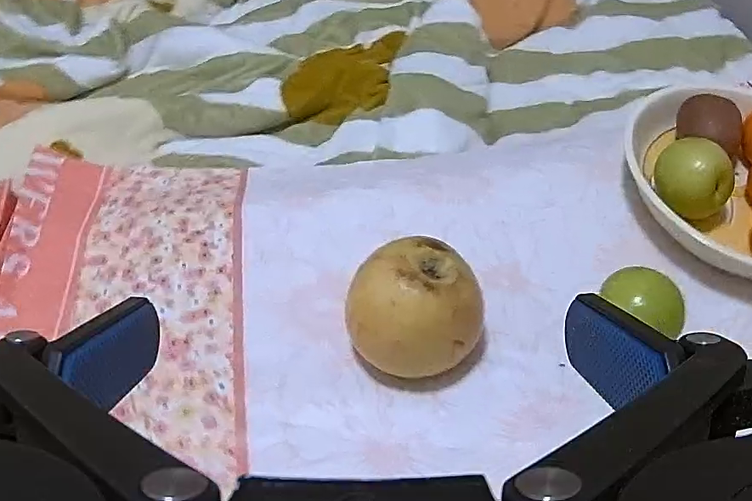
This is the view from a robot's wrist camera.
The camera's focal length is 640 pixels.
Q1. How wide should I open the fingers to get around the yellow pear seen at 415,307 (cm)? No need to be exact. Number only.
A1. 7

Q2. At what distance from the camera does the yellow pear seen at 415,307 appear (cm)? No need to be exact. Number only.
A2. 29

